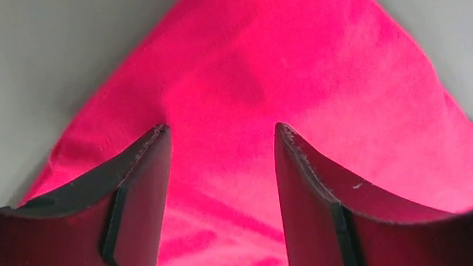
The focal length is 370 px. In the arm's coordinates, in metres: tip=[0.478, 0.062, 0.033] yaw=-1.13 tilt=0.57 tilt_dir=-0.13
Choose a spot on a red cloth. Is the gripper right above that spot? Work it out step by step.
Red cloth: pixel (276, 38)
Spot straight below the gripper: (216, 125)
Offset right in the picture ~ 0.022 m
Offset up in the picture ~ 0.036 m
Picture right, in the arm's axes = (cos(yaw), sin(yaw)) = (cos(-1.13), sin(-1.13)) = (0.427, -0.904)
Picture up, in the arm's axes = (-sin(yaw), cos(yaw)) = (0.904, 0.427)
Move = offset right * picture right + offset up * picture up = 0.022 * (0.427, -0.904) + 0.036 * (0.904, 0.427) = (0.042, -0.005) m
New position = tip + move = (0.478, 0.062) + (0.042, -0.005) = (0.520, 0.057) m
Length of the move = sqrt(0.042**2 + (-0.005)**2) = 0.042 m
Lined up (within 0.02 m)? 0.042 >= 0.02, so no
